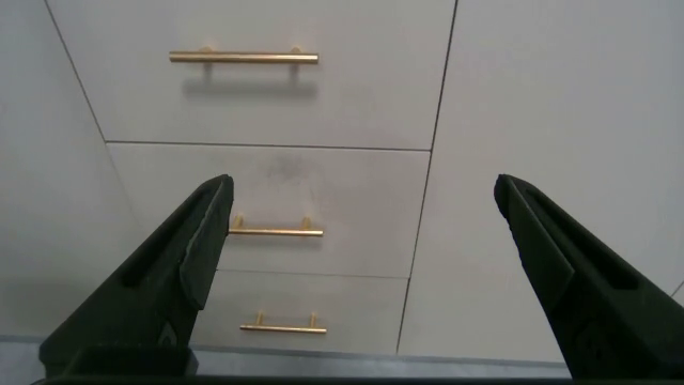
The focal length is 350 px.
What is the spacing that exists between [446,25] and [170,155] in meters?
0.36

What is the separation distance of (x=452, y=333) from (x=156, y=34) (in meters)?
0.69

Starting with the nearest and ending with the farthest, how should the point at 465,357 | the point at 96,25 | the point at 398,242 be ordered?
the point at 96,25 < the point at 398,242 < the point at 465,357

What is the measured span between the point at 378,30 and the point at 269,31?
10.8cm

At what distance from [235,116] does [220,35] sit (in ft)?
0.29

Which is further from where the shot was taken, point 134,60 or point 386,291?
point 386,291

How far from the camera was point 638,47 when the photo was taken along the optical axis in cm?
35.4

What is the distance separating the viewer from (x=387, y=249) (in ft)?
1.79

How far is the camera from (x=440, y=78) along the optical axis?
0.38m

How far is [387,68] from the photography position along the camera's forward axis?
0.37m

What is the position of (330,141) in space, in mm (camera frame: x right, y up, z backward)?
(-11, 60, -428)

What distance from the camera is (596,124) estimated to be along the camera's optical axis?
407 millimetres

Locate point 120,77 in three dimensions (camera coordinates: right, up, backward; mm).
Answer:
(-240, 124, -382)

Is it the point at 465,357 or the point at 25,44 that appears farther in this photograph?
the point at 465,357

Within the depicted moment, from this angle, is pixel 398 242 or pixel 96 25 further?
pixel 398 242

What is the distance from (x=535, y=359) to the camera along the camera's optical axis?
74.8 centimetres

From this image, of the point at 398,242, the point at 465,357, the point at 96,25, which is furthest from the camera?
the point at 465,357

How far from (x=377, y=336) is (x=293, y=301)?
20.3 centimetres

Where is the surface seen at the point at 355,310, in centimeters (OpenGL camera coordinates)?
(2.9, -22.3, -65.5)

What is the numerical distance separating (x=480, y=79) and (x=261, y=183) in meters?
0.29

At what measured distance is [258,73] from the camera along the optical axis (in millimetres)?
376

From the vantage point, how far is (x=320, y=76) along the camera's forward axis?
377mm

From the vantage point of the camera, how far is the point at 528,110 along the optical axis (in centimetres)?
39.6
